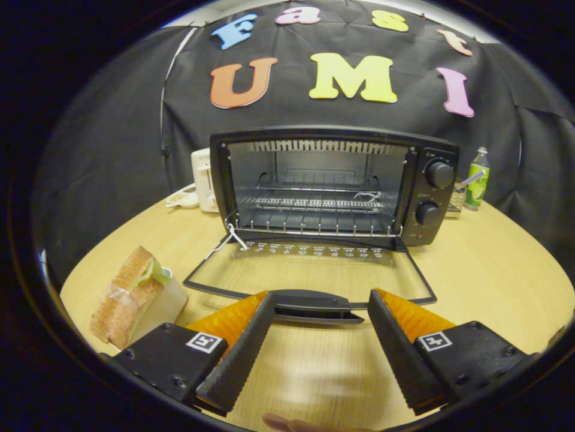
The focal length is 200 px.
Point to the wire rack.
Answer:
(317, 207)

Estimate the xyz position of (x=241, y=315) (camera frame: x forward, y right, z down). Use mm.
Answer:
(107, -32, 71)

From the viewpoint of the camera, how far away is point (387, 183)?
29.3 cm

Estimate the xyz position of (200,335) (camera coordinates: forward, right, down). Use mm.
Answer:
(70, -46, 63)

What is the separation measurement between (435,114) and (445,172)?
2.213 ft

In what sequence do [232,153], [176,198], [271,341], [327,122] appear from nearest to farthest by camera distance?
1. [271,341]
2. [232,153]
3. [176,198]
4. [327,122]

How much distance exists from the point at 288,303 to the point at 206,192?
348 millimetres

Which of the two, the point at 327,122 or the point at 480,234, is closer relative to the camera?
the point at 480,234

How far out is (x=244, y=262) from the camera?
11.51 inches

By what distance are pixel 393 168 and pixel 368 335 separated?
261mm

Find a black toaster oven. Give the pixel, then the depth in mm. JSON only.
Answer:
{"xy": [333, 183], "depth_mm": 442}

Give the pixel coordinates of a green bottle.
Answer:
(478,179)

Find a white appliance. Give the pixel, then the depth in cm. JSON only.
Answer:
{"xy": [204, 180], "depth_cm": 39.2}

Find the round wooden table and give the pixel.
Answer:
(502,282)

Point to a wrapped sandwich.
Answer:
(128, 294)

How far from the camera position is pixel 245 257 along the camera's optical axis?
0.305 metres

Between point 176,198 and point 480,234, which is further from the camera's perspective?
point 176,198

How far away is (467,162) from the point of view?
0.554m

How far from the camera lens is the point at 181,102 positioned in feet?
2.320

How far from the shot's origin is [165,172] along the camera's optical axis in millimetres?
891

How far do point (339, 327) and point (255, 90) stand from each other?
92.2 centimetres

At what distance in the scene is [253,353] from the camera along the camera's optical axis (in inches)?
3.28

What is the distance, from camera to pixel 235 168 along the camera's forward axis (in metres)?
0.273
